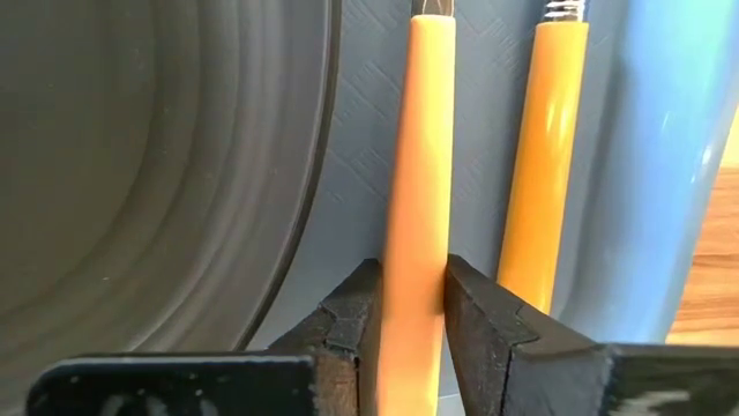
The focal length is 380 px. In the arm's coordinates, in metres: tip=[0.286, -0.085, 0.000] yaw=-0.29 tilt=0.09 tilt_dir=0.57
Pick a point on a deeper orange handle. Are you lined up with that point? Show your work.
Deeper orange handle: at (417, 246)
Going straight down, the gripper lands at: (413, 273)
Error right in the picture ≈ -0.001 m
Error up in the picture ≈ 0.014 m
Picture right, in the arm's axes = (cos(yaw), sin(yaw)) = (cos(-0.29), sin(-0.29)) = (0.958, -0.286)
Picture up, in the arm's axes = (-sin(yaw), cos(yaw)) = (0.286, 0.958)
Move = error right * picture right + error up * picture up = -0.001 * (0.958, -0.286) + 0.014 * (0.286, 0.958) = (0.003, 0.014) m
Goal = tip + move = (0.286, -0.085) + (0.003, 0.014) = (0.289, -0.071) m
Length of the move = sqrt(0.003^2 + 0.014^2) = 0.014 m
Lined up (within 0.02 m)? 0.014 < 0.02, so yes
